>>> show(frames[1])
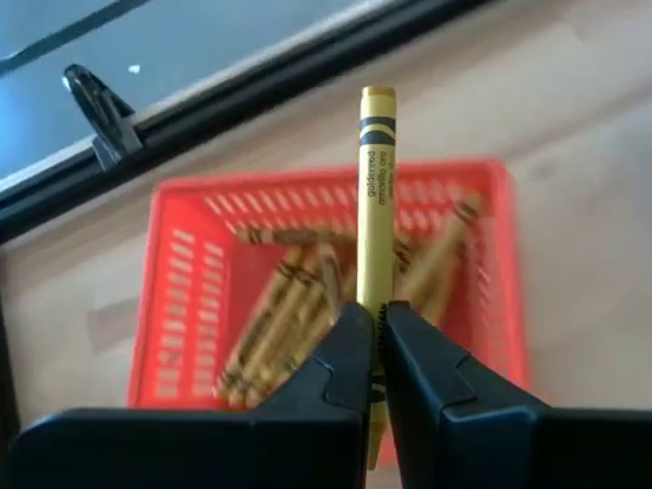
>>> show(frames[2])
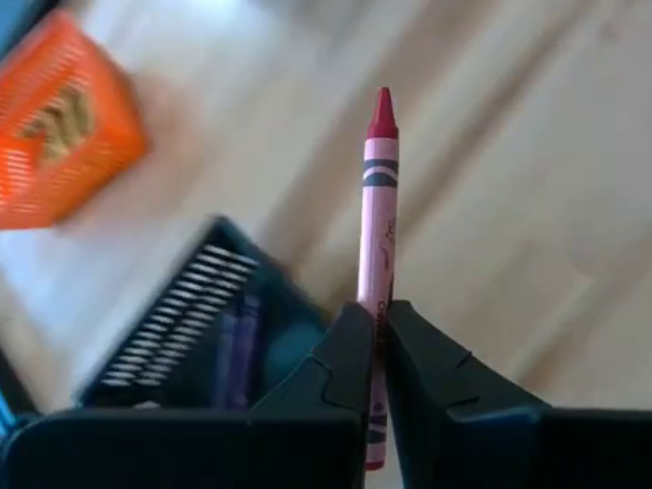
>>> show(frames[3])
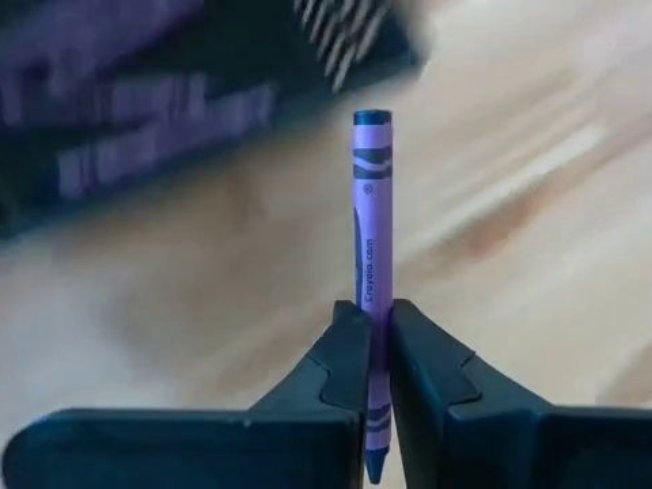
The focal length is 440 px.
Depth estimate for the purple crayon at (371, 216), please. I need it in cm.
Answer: 9.1 cm
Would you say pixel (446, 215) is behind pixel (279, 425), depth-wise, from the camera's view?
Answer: Yes
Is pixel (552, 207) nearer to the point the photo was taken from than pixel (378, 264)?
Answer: No
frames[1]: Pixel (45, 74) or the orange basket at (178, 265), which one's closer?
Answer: The orange basket at (178, 265)
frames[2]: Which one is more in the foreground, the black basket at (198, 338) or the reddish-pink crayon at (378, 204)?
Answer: The reddish-pink crayon
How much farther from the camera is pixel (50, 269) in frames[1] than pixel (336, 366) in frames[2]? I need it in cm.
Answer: 19.4 cm
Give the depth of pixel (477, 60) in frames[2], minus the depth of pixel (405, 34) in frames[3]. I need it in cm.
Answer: 6.8 cm
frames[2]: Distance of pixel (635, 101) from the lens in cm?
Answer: 20.8 cm
